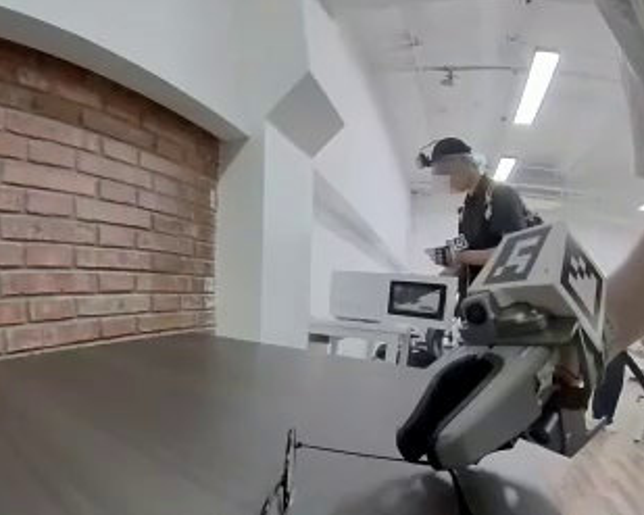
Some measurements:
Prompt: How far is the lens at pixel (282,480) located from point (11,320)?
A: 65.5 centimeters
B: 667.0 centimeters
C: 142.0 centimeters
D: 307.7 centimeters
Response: A

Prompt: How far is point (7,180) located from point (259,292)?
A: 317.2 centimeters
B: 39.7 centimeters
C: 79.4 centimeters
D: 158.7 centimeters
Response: C

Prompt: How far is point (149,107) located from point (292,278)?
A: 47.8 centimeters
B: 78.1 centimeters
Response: B

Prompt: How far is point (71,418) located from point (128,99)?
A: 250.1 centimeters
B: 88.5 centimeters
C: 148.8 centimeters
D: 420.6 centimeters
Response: B

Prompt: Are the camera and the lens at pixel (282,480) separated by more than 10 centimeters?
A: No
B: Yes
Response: B

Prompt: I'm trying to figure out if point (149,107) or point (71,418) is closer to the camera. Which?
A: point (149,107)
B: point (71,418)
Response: B

